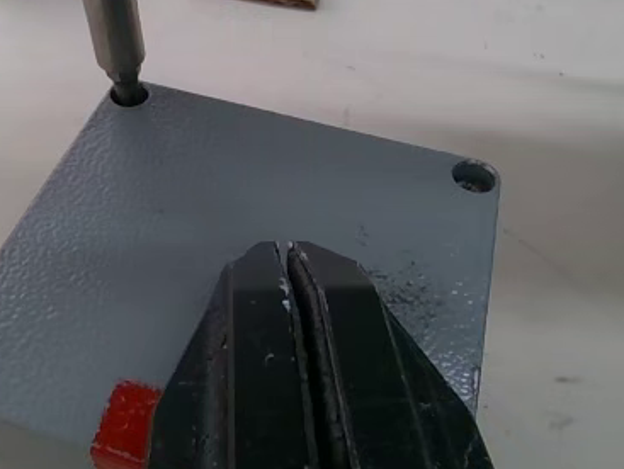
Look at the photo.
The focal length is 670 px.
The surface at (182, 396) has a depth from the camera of 0.069 meters.
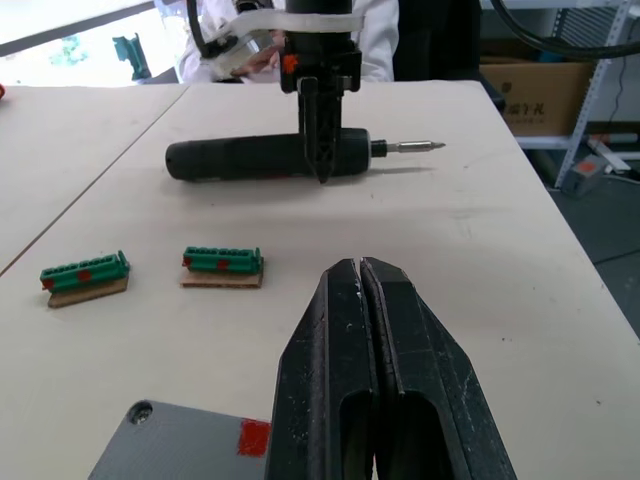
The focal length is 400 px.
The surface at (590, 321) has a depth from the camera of 0.214 meters.
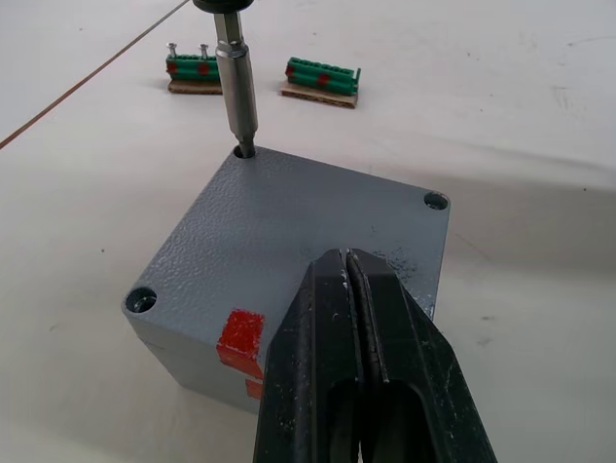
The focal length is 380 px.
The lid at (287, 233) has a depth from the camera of 0.117 meters.
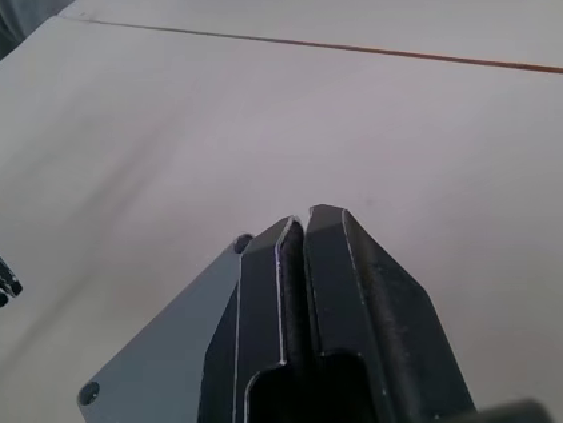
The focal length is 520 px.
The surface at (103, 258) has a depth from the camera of 0.284 meters.
